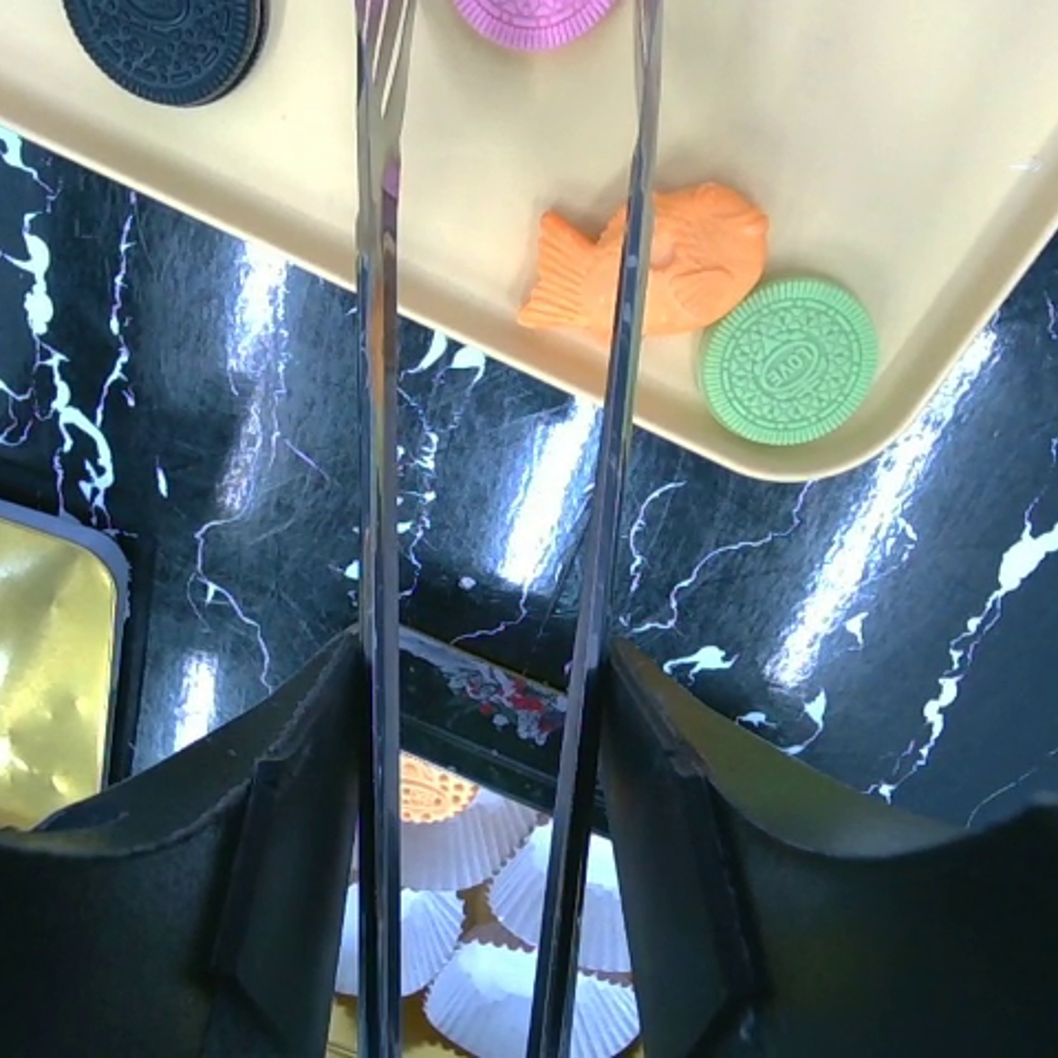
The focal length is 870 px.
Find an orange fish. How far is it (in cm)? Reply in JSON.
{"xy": [704, 258], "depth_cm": 20.6}
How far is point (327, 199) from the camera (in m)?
0.23
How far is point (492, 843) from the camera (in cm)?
29.8
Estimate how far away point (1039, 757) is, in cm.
28.8
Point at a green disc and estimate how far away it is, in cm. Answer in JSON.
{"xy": [790, 360], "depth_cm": 22.3}
